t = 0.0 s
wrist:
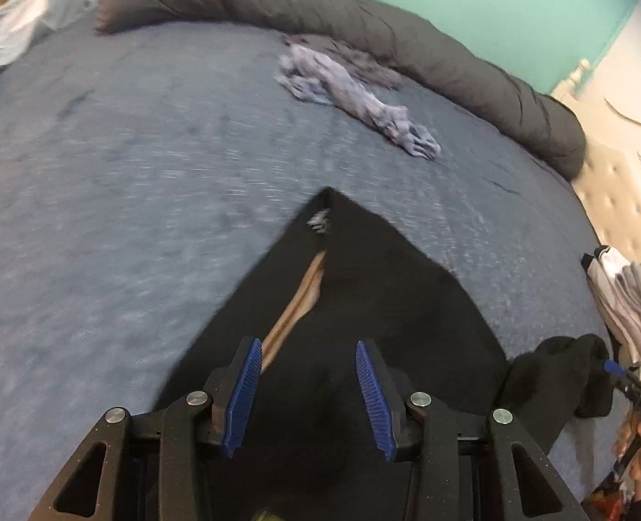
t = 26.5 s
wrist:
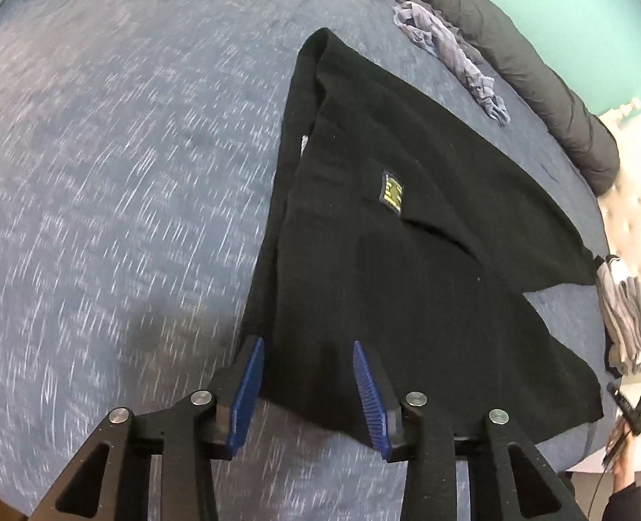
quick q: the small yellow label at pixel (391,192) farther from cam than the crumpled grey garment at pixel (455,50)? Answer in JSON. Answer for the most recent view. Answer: {"result": false}
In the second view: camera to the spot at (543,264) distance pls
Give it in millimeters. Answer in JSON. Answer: {"result_mm": 341}
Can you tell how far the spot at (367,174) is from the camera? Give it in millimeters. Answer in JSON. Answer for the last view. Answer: {"result_mm": 211}
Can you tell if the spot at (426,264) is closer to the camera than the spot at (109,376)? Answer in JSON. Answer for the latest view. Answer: {"result": false}
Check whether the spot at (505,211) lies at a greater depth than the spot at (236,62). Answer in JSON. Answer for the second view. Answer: {"result": true}
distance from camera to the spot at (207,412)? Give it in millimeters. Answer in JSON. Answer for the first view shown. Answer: {"result_mm": 70}
